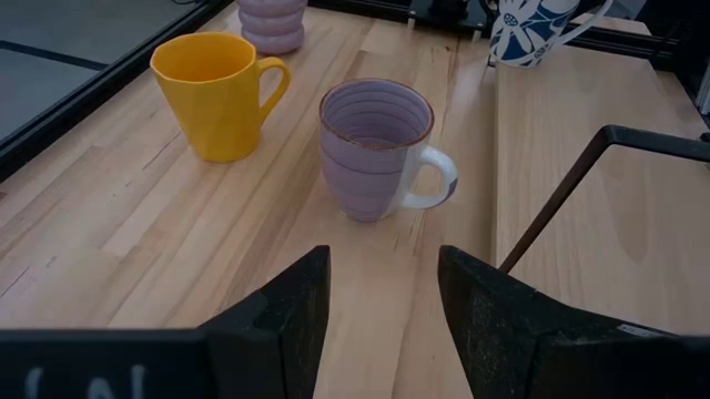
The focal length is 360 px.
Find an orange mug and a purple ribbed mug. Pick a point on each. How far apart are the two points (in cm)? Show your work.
Orange mug: pixel (208, 68), depth ≈ 34.8 cm
Purple ribbed mug: pixel (375, 114), depth ≈ 30.6 cm
Gap across the image ≈ 17.0 cm
Depth gap = 34.8 - 30.6 = 4.2 cm
Distance = sqrt(gap across the image^2 + depth gap^2) = sqrt(17.0^2 + 4.2^2) = 17.5 cm
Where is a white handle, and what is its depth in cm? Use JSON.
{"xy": [435, 159], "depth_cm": 26.2}
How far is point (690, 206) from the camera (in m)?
0.310
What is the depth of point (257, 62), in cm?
32.7
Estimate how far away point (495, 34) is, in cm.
45.4
